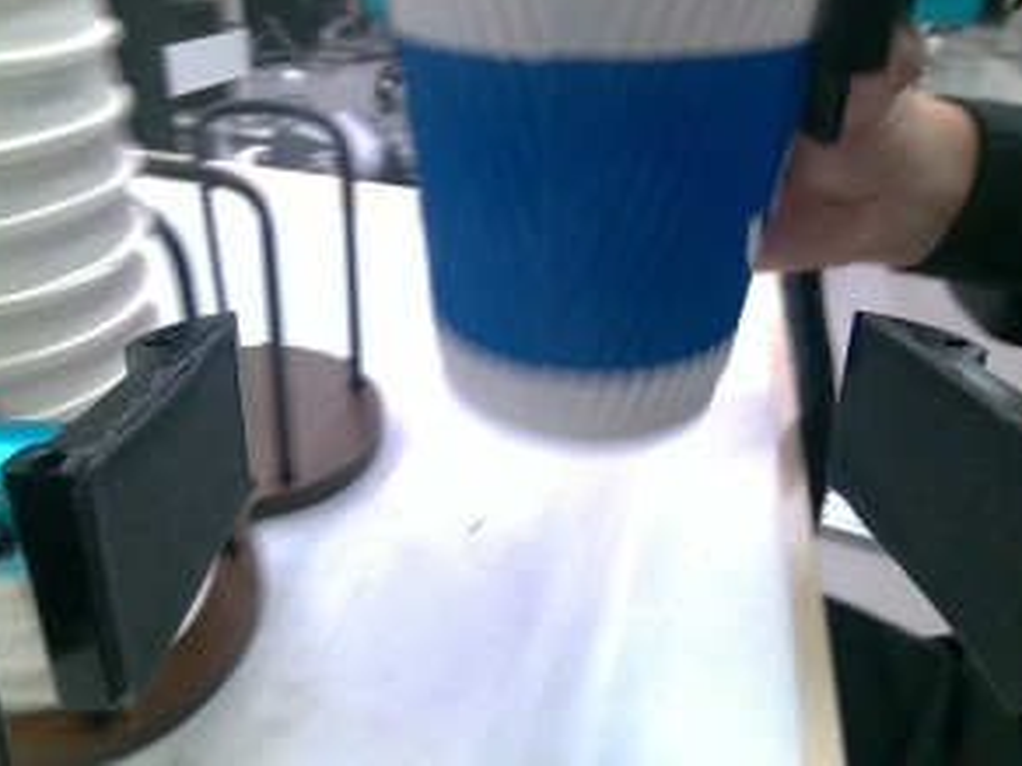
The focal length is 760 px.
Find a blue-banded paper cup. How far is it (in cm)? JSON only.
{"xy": [603, 40], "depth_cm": 10.1}
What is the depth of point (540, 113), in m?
0.11
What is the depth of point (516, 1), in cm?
10.1
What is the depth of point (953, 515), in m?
0.08
